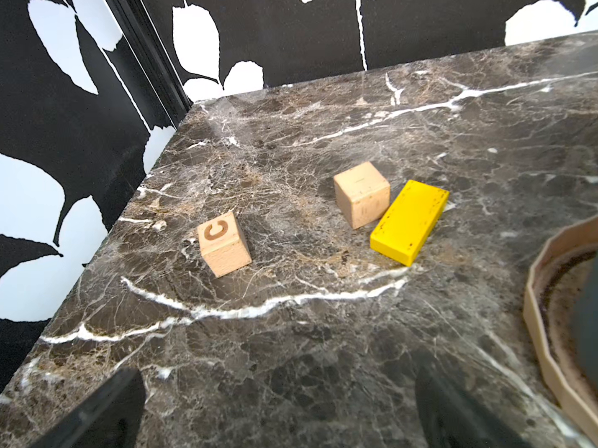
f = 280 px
(1) What's the overall length of the yellow block (inches)?
Solution: 2.3
(2) Please report the distance between the lens and the yellow block. Answer in inches.
Solution: 7.3
